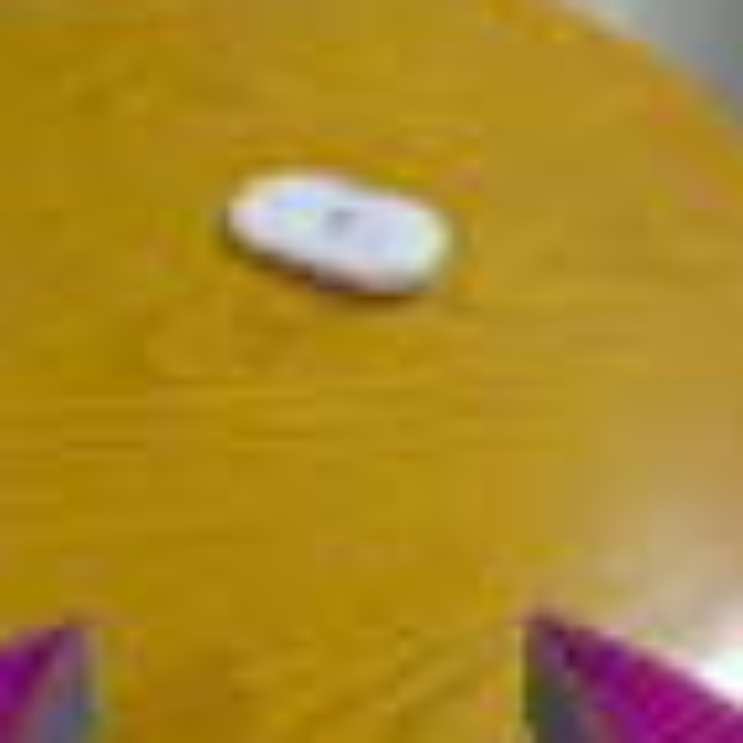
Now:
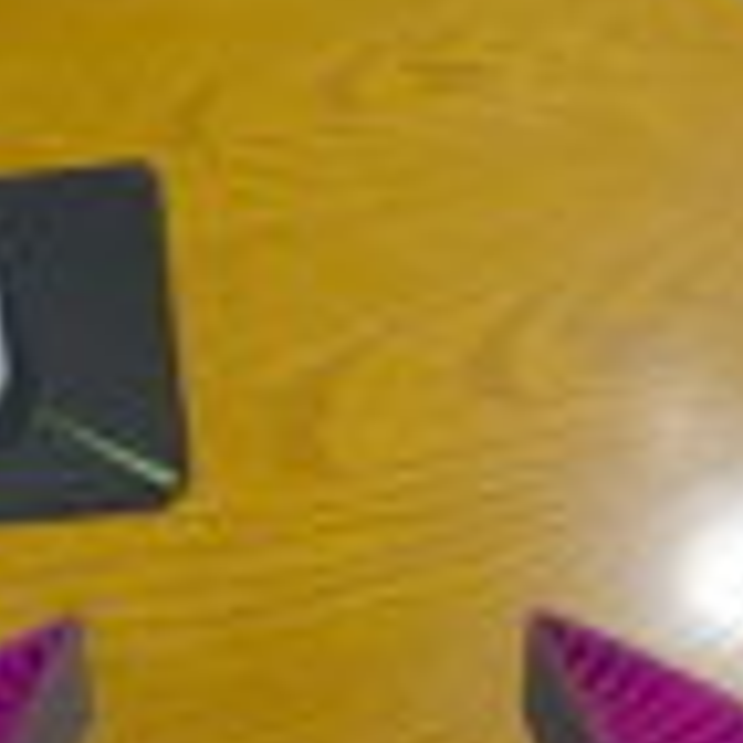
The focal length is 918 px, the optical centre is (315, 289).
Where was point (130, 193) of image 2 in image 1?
out of view
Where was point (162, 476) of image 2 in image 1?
out of view
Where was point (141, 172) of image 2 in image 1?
out of view
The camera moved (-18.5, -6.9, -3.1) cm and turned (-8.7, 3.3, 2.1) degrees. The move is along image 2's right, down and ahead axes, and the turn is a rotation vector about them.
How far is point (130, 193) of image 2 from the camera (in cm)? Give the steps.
Match in image 1: out of view, so can't triangulate
Depth ≈ 47.5 cm
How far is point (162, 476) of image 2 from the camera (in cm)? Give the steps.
Match in image 1: out of view, so can't triangulate
Depth ≈ 37.7 cm
